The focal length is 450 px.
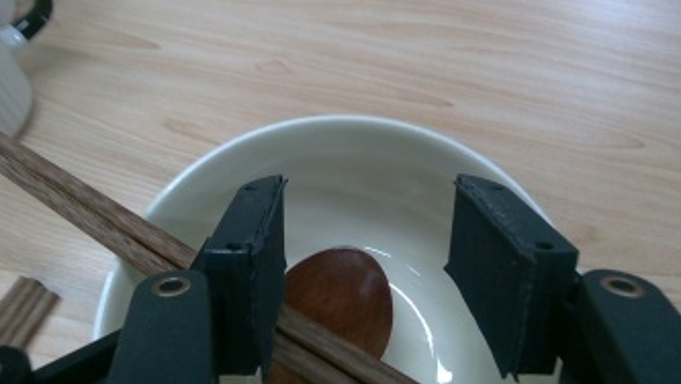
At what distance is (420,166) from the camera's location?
0.144m

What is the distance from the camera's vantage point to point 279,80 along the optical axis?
9.77 inches

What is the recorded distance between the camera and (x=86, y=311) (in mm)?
175

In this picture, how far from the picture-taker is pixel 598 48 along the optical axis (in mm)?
268

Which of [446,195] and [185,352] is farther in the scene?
[446,195]

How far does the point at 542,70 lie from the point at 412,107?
84 millimetres

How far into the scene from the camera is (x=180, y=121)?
231 mm

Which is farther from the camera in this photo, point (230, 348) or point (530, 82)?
point (530, 82)

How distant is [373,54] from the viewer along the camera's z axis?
261mm

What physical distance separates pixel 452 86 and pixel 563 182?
7.8 centimetres

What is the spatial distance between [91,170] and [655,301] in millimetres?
224

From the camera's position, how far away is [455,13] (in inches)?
11.21

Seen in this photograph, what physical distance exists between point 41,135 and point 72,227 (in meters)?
0.064

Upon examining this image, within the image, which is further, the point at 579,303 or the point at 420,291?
the point at 420,291

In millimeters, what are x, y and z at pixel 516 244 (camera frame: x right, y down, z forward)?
(30, 9, 77)

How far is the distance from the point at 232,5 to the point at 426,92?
5.63 inches

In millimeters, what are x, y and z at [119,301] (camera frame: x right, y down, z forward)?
(-48, 24, 96)

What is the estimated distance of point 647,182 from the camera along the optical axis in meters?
0.214

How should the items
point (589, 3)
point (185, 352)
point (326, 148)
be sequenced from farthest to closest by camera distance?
1. point (589, 3)
2. point (326, 148)
3. point (185, 352)

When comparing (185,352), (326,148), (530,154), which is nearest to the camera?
(185,352)

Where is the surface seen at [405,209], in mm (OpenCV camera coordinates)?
(23, 6, 157)

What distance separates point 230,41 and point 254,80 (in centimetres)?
3.9

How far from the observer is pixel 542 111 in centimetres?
23.9
